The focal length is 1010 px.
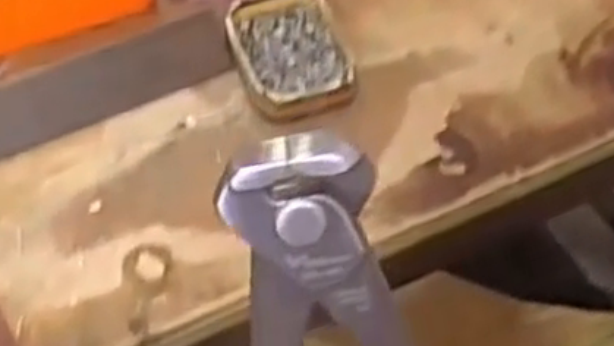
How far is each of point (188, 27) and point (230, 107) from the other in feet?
0.183

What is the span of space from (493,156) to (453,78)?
0.061m

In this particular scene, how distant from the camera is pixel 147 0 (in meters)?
0.611

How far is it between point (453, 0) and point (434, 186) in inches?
5.81

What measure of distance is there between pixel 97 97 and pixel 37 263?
118 mm

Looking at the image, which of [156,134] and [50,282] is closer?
[50,282]

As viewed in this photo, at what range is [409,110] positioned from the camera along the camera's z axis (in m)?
0.554

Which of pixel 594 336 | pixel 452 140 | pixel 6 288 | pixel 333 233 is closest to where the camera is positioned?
pixel 333 233

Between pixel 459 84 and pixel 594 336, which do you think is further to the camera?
pixel 594 336

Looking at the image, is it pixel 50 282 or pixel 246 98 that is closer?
pixel 50 282

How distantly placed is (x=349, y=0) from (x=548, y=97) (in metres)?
0.137

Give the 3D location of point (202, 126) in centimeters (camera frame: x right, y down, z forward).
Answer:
(-5.7, -2.6, 55.4)

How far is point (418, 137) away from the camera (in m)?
0.541

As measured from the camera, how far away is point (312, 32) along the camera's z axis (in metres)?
0.584

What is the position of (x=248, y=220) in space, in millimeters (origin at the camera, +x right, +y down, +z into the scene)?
(-12, 10, 203)

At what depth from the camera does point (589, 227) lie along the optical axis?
4.326 feet

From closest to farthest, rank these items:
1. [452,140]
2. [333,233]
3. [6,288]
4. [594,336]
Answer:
[333,233] < [6,288] < [452,140] < [594,336]

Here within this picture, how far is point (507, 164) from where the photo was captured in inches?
20.73

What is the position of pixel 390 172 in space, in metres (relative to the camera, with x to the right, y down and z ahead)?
(0.043, 0.000, 0.526)

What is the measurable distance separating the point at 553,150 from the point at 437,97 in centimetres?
6.9

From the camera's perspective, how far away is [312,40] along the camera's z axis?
58.1 centimetres

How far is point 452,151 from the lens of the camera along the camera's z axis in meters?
0.532

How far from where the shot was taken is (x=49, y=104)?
0.567m
